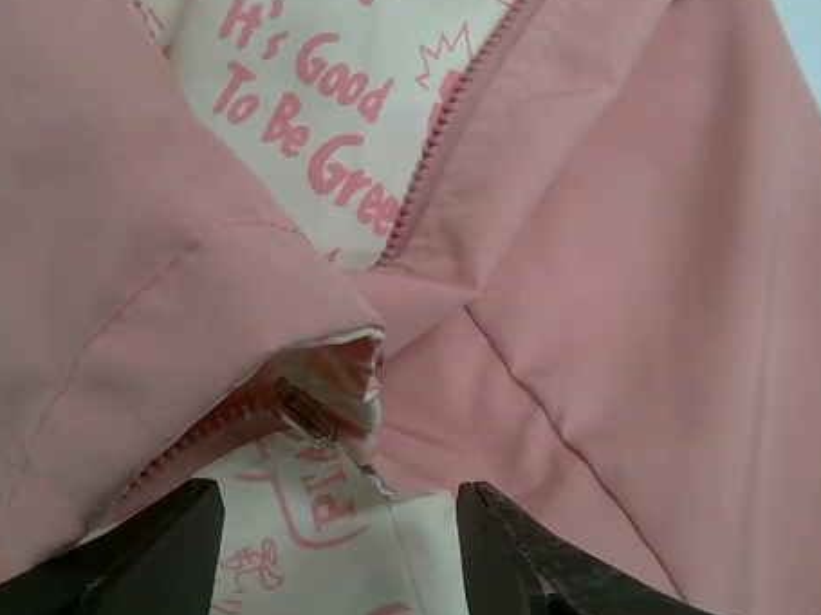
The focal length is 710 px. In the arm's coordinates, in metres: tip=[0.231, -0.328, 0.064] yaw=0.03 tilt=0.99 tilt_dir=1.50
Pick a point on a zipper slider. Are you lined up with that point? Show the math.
Zipper slider: at (309, 413)
Where the gripper would land if lowered straight down: (322, 477)
Error right in the image: about -0.005 m
Error up in the image: about 0.015 m
Image right, in the arm's axes = (cos(yaw), sin(yaw)) = (cos(0.03), sin(0.03)) = (1.000, 0.030)
Image up, in the arm's axes = (-sin(yaw), cos(yaw)) = (-0.030, 1.000)
Move = error right * image right + error up * image up = -0.005 * (1.000, 0.030) + 0.015 * (-0.030, 1.000) = (-0.005, 0.015) m
New position = tip + move = (0.231, -0.328) + (-0.005, 0.015) = (0.226, -0.313) m
Distance to move = sqrt((-0.005)^2 + 0.015^2) = 0.016 m
Lined up (within 0.02 m)? 0.016 < 0.02, so yes
